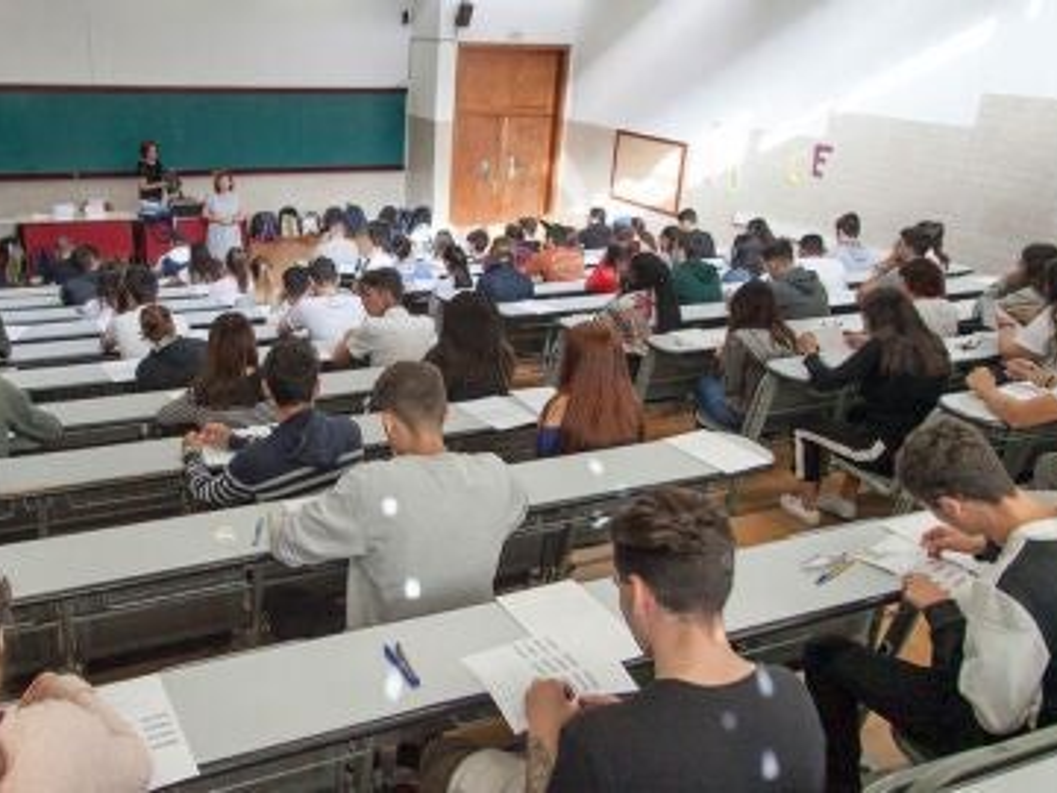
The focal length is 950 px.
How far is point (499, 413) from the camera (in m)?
4.13
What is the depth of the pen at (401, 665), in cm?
229.1
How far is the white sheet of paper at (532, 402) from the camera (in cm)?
428.1
